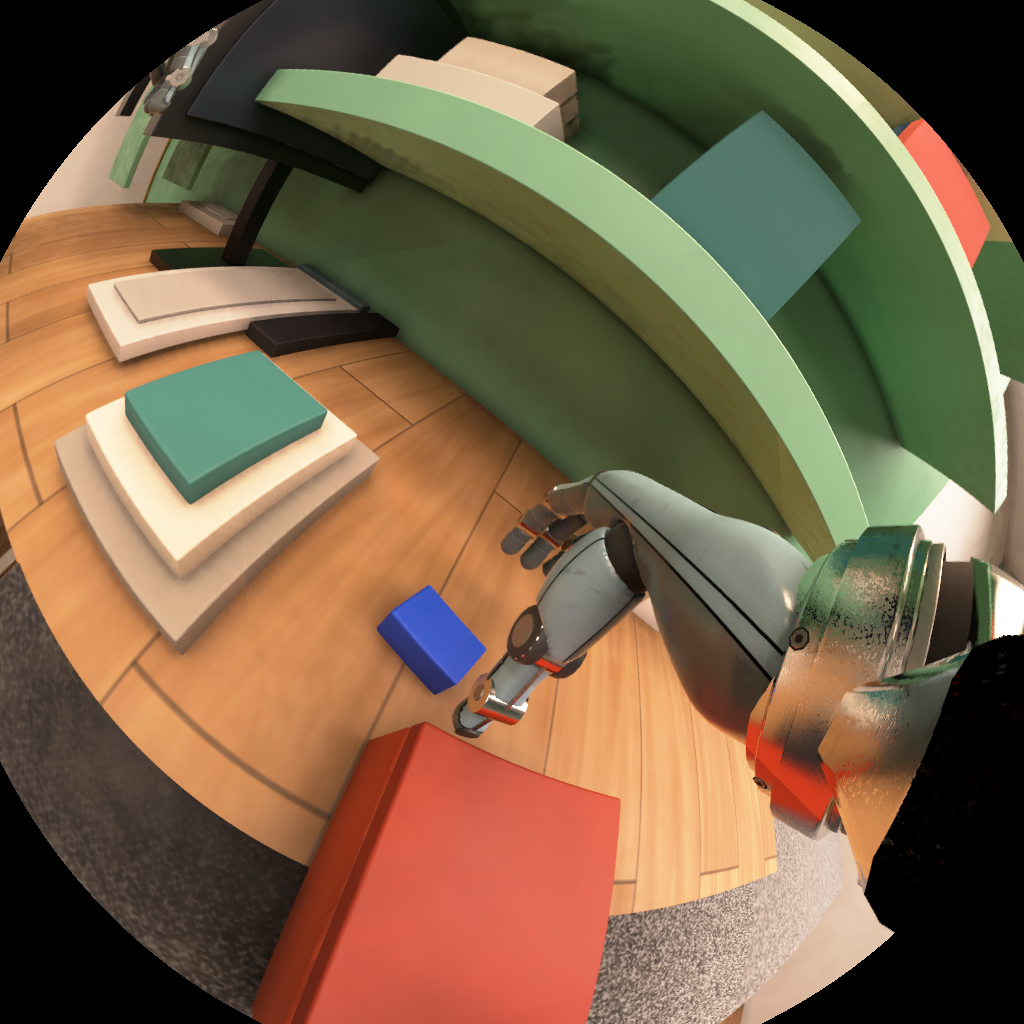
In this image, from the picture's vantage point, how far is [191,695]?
0.329 ft

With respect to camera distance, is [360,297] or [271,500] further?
[360,297]

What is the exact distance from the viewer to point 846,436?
0.415 meters

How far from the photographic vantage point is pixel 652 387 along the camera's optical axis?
513 millimetres

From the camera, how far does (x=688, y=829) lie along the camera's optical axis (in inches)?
8.84

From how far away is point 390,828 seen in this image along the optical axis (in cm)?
7.6

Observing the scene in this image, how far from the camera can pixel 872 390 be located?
35.5cm

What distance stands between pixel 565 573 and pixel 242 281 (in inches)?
21.02

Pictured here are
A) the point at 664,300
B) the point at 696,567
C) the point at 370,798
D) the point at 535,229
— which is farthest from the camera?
the point at 535,229

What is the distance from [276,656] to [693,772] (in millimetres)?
455

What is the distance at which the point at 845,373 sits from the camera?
0.364m

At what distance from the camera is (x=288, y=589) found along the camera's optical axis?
0.592 ft

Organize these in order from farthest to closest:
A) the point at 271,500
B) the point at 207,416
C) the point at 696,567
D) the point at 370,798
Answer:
the point at 271,500 > the point at 207,416 > the point at 370,798 > the point at 696,567

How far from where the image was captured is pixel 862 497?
45.4 cm

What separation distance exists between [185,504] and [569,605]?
0.188 m

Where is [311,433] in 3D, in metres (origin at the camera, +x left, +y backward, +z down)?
(0.143, -0.212, -0.056)

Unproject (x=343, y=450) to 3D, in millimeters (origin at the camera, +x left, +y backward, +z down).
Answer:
(130, -241, -48)

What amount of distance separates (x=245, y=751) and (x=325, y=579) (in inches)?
4.91

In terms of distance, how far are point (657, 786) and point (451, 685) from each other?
26.5 cm

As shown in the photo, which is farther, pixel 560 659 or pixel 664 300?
pixel 664 300

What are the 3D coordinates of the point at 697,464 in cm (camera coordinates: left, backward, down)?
(-33.8, -55.9, -8.6)

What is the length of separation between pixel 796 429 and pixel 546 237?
31.4 centimetres

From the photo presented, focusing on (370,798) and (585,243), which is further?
(585,243)
